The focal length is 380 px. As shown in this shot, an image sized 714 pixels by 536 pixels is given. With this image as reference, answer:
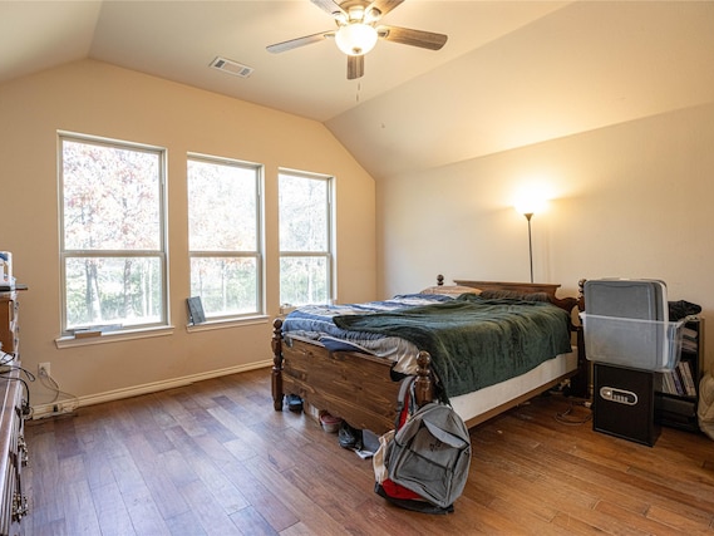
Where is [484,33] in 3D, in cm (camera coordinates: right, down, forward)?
(97, -179, 294)

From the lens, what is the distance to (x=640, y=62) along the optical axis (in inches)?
111

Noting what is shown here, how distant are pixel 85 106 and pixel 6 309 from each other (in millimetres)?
1936

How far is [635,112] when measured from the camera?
10.4 feet

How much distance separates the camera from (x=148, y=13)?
2574 millimetres

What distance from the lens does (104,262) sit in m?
3.35

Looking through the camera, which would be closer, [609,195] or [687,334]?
[687,334]

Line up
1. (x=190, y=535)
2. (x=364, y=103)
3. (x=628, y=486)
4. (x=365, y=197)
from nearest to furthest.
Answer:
(x=190, y=535), (x=628, y=486), (x=364, y=103), (x=365, y=197)

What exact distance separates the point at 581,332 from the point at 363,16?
3008 mm

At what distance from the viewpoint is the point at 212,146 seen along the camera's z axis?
386 cm

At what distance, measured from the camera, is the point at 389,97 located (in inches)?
158

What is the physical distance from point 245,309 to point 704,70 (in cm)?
437

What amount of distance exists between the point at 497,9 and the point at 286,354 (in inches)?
115

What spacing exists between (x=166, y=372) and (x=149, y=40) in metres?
2.84

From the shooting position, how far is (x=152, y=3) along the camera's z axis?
247 centimetres

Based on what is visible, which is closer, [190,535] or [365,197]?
[190,535]

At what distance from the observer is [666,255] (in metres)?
3.10

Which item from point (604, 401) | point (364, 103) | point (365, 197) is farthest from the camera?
point (365, 197)

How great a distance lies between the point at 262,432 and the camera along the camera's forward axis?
2.67m

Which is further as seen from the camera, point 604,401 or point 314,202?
point 314,202

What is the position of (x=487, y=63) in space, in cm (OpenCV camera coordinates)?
(110, -172, 326)

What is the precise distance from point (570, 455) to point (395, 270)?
312 cm

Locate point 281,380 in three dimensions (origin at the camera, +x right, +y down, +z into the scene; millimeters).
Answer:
(-614, 916, 3081)
